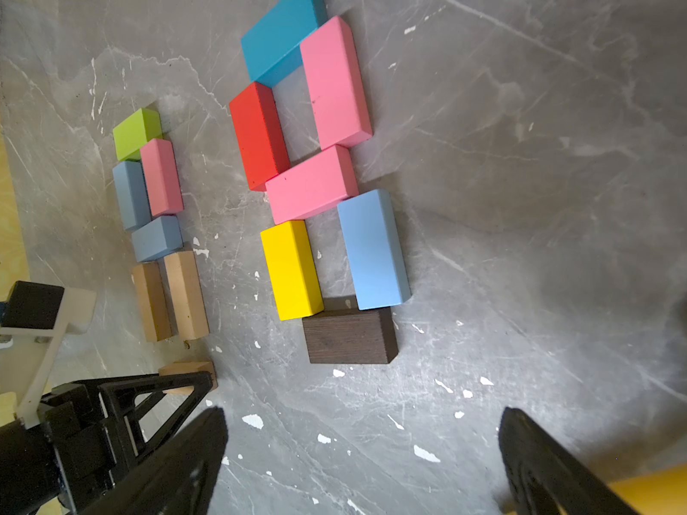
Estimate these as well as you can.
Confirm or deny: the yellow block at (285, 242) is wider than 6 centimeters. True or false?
false

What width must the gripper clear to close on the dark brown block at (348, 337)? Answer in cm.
3.1 centimeters or so.

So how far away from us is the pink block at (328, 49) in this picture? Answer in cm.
About 16.1 centimeters from the camera.

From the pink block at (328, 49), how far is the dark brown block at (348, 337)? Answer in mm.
About 154 millimeters.

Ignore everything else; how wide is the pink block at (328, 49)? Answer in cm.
3.1 centimeters

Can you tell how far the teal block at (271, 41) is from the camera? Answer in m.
The teal block at (271, 41) sits about 0.180 meters away.

